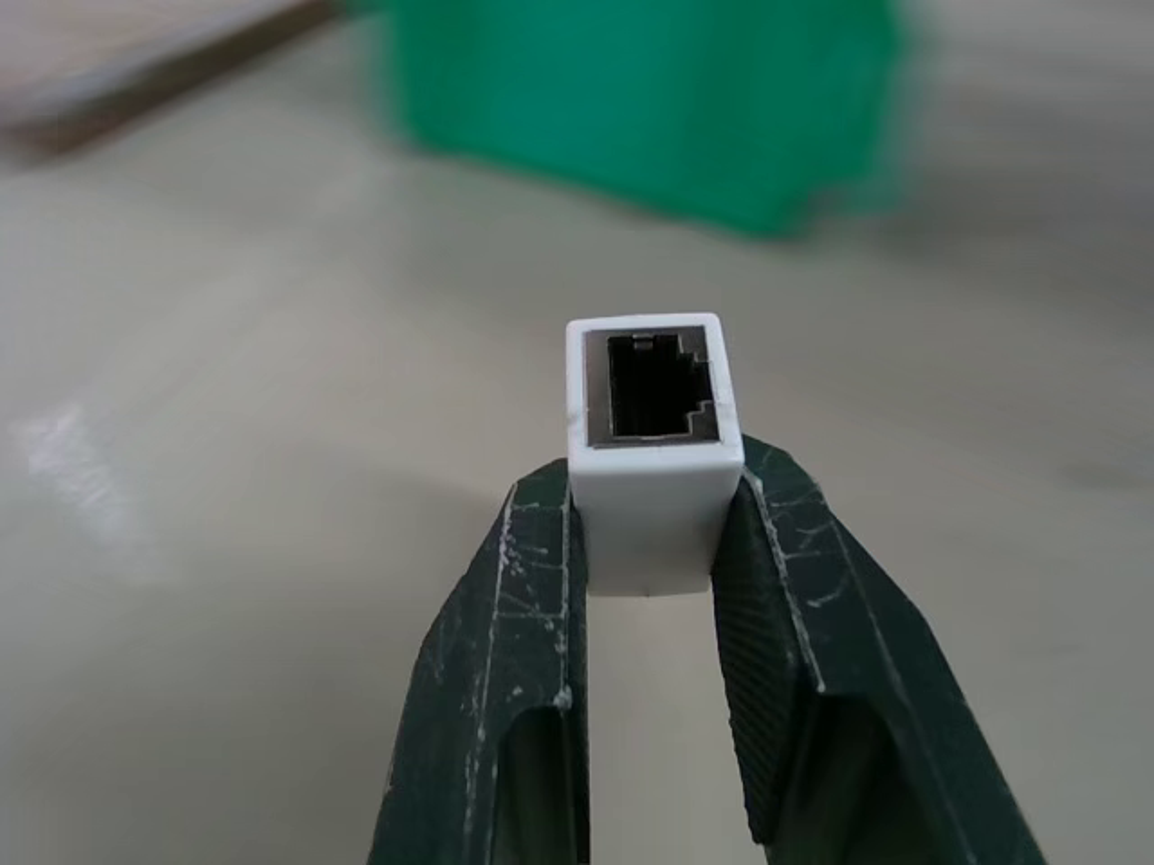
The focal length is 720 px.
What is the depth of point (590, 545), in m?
0.09
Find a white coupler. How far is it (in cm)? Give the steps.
Location: (653, 471)
Endpoints: (568, 457), (743, 452)
Size in pixels = √((743 - 568)² + (457 - 452)²) = 175 px
True size ≈ 1.9 cm
Depth = focal length · true size / size in pixels = 720 · 1.9 / 175 = 7.8 cm
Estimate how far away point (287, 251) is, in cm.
20.9
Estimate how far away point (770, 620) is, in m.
0.07
